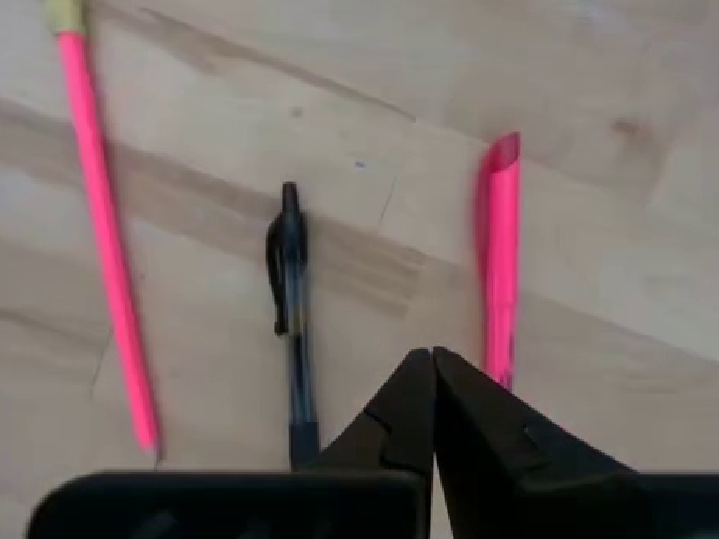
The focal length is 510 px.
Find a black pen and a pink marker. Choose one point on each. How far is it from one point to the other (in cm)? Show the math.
Black pen: pixel (291, 317), depth ≈ 18.1 cm
Pink marker: pixel (501, 254), depth ≈ 18.7 cm
Offset across the image ≈ 8.0 cm
Depth offset = 18.7 − 18.1 = 0.6 cm
Straight-line distance = √(offset across the image² + depth offset²) = √(8.0² + 0.6²) = 8.0 cm
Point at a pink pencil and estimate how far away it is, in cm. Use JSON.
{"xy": [109, 257], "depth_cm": 17.6}
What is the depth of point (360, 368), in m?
0.19
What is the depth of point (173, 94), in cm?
17.7
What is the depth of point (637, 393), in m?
0.20
